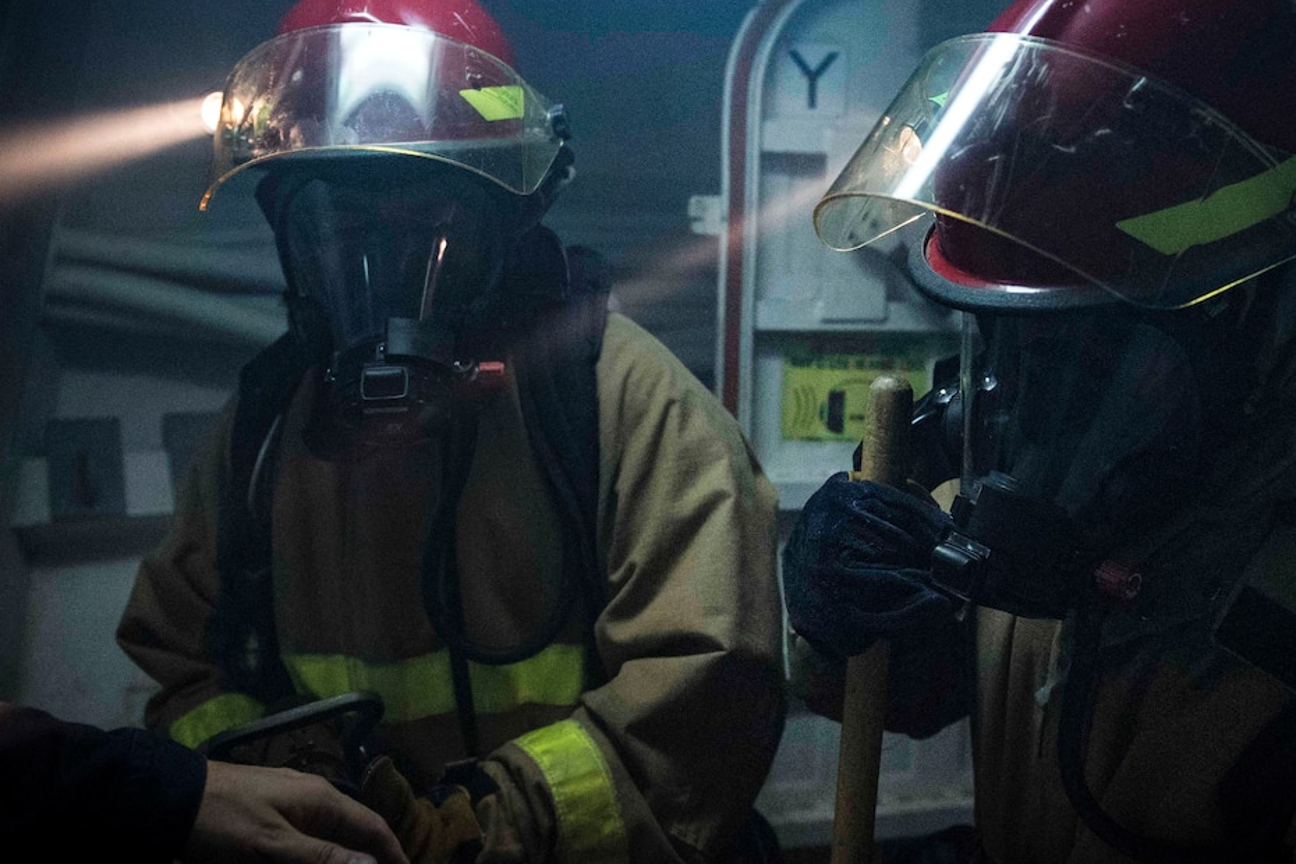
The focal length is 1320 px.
object width the black breathing mask @ x=1062, y=453 - 0.158 m.
estimated width of the black glove @ x=863, y=566 - 0.112 m.
camera range to the black breathing mask @ x=1062, y=453 - 0.794 m.
